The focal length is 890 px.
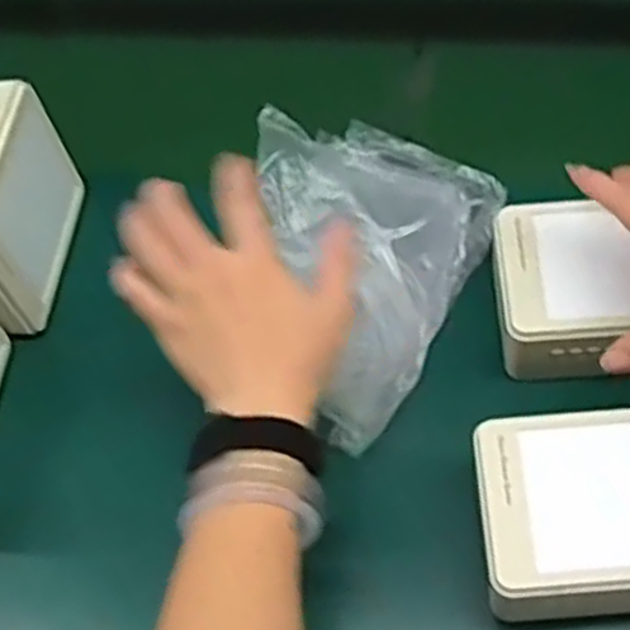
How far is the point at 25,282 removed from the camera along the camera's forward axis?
24.05 inches

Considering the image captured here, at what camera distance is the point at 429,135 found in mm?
760

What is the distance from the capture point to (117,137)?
725 mm

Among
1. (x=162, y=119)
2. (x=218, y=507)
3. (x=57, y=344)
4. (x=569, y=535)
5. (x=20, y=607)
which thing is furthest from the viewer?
(x=162, y=119)

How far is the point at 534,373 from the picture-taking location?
554 mm

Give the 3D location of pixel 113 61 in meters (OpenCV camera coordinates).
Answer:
(-0.157, -0.197, 0.759)

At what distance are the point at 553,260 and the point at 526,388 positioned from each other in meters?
0.083

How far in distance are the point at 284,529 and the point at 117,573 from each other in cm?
22.0

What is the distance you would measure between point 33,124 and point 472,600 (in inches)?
16.54

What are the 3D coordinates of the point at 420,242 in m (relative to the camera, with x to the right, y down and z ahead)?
(0.071, -0.047, 0.600)

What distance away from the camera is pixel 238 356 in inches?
18.46

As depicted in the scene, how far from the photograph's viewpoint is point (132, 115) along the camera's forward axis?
73.7cm

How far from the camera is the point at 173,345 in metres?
0.482

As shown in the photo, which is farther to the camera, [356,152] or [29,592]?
[356,152]

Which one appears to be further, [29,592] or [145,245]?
[29,592]

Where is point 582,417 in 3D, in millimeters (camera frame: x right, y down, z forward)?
(150, 57, 486)

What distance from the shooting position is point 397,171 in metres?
0.632

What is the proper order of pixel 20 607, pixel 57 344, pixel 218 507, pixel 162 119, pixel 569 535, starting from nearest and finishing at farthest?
pixel 218 507 → pixel 569 535 → pixel 20 607 → pixel 57 344 → pixel 162 119

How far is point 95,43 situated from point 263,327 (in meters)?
0.396

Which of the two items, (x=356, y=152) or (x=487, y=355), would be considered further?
(x=356, y=152)

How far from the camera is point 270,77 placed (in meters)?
0.763

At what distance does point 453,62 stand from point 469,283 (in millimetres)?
255

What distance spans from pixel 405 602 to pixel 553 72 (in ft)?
1.622
